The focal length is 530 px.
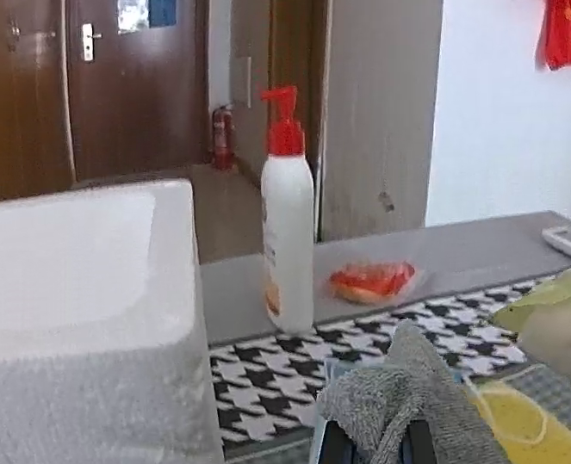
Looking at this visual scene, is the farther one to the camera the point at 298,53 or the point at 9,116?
the point at 298,53

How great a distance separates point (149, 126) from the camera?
377.3 cm

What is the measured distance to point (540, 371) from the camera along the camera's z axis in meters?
0.38

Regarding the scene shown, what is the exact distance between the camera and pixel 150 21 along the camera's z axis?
137.94 inches

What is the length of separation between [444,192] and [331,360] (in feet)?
4.13

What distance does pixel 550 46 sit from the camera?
1441 millimetres

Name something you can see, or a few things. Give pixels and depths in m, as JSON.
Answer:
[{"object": "limp grey cloth", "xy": [411, 410], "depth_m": 0.113}]

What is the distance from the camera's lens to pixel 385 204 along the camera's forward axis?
71.93 inches

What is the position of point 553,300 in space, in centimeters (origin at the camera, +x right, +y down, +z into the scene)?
(9.4, 2.3, 16.9)

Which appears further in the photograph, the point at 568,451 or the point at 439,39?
the point at 439,39

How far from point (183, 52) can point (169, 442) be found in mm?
3829

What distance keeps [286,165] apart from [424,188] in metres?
1.24

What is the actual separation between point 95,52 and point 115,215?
3.64 meters

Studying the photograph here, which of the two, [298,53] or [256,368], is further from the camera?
[298,53]

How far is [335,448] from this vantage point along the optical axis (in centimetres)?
10.3

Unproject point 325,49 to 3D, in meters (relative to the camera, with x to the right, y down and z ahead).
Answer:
(0.149, -0.772, 2.146)

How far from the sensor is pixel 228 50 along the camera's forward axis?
147.73 inches

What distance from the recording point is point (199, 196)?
3244 millimetres
